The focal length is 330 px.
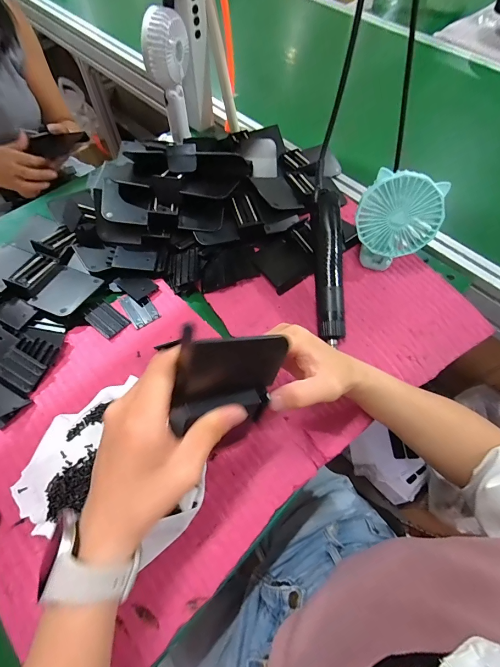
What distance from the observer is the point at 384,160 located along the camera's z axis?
121.6 centimetres

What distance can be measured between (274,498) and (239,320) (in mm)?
214

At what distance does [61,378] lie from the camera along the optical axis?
394 mm

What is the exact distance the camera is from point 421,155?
114.3 centimetres

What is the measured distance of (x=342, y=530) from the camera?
17.64 inches

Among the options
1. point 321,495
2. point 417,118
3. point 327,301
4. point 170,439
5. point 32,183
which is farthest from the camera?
point 417,118

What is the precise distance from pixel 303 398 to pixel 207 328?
20.8cm

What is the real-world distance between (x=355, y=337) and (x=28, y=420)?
39.4 cm

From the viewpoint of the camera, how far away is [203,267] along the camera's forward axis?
17.85 inches

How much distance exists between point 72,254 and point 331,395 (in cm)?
40.1

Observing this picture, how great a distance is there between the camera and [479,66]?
807 millimetres

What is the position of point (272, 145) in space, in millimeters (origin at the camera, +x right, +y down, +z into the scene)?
(38, -311, 551)

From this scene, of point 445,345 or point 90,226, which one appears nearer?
point 445,345

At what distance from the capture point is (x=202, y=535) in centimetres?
31.7

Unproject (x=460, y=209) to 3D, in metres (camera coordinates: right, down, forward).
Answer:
(0.718, -0.424, 1.132)

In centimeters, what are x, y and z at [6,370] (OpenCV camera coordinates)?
(-28.0, 4.2, 38.2)

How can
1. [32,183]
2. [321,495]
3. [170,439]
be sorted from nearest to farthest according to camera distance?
[170,439], [321,495], [32,183]

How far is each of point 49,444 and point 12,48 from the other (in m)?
0.761

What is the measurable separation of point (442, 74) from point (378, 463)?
1089 mm

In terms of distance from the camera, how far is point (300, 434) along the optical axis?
363 mm

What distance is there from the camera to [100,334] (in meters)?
0.421

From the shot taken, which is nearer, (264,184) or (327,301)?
(327,301)

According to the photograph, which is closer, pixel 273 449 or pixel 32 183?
pixel 273 449
